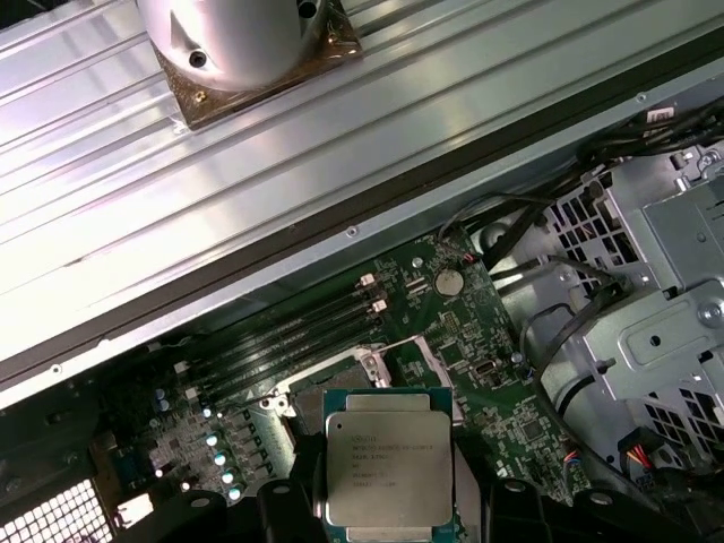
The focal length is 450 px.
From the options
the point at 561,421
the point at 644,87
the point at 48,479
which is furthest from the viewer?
the point at 561,421

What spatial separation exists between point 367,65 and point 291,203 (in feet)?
0.441

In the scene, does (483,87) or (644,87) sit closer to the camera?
(644,87)

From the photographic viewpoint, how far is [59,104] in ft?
1.251

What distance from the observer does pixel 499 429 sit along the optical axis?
32.4cm

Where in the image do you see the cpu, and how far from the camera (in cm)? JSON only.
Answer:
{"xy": [387, 464], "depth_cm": 14.9}

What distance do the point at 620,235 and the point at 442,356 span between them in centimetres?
14.2

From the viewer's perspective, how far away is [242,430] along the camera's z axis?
32.2cm

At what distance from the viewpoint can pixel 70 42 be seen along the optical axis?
38.5cm

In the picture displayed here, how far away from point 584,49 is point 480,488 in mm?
388

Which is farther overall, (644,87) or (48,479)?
(48,479)

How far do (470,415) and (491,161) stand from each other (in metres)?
0.203

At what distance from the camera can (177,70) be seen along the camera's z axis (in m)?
0.372

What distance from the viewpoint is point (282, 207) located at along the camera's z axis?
367mm

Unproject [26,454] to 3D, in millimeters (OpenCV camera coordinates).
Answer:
(-174, 92, 229)

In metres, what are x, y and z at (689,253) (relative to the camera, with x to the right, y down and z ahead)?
(0.186, -0.013, 0.251)

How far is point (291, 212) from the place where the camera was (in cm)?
36.6

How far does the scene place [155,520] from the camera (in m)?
0.092
